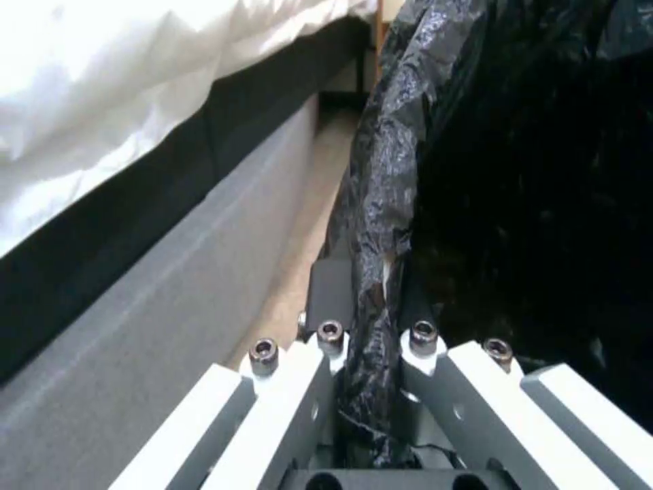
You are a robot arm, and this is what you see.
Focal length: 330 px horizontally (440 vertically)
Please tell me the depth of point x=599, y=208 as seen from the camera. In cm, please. about 18.0 cm
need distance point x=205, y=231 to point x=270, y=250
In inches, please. about 7.7 in
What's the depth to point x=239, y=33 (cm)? about 38.8 cm
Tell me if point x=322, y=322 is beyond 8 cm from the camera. yes
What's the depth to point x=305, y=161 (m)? about 0.861 m
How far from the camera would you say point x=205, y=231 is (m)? about 0.424 m
